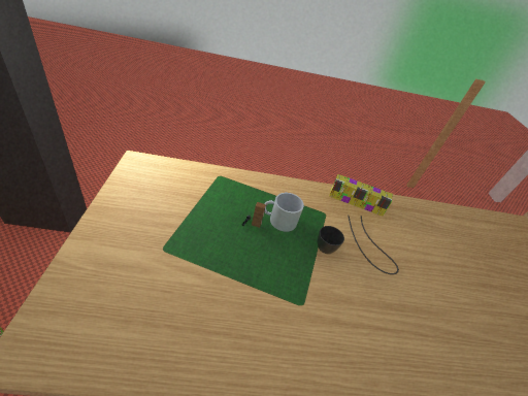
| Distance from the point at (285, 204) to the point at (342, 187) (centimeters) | 26.2 cm |
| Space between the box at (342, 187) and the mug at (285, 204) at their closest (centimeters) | 21.4 cm |
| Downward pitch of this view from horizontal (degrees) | 42° |
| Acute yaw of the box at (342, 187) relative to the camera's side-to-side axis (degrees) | 20° |
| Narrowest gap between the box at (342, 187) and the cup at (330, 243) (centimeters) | 23.0 cm |
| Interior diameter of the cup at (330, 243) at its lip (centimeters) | 8.1 cm |
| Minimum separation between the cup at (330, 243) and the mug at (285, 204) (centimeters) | 8.3 cm |
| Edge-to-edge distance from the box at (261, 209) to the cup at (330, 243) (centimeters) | 19.4 cm |
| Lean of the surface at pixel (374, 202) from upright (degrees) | 1° |
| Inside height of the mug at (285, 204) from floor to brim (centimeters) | 8.7 cm |
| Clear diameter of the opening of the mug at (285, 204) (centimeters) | 9.0 cm |
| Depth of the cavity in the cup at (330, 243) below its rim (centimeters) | 5.7 cm |
